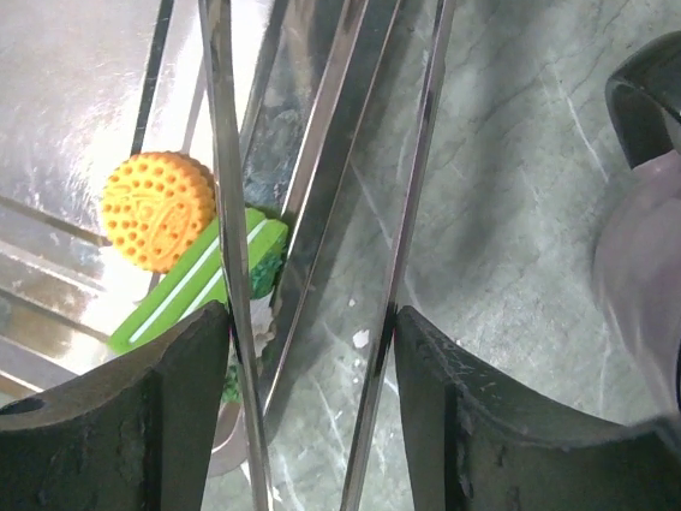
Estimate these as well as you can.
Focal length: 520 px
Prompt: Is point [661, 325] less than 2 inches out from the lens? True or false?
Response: False

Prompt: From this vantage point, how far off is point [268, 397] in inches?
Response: 8.6 inches

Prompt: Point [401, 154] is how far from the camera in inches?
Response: 7.5 inches

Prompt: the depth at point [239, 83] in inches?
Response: 7.7 inches

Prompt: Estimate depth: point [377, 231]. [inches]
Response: 7.8 inches

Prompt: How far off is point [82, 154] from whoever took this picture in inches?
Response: 8.5 inches

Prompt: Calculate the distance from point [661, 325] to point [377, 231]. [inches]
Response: 4.1 inches

